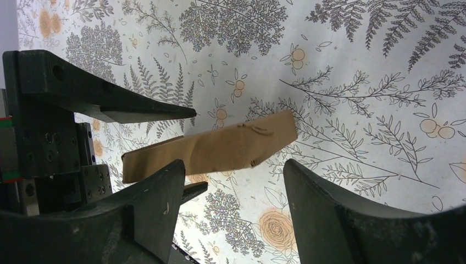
* **the small brown kraft paper box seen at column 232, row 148 z distance from camera:** 0.137 meters.
* **the small brown kraft paper box lateral displacement from the jaws:** 0.001 meters to the left.
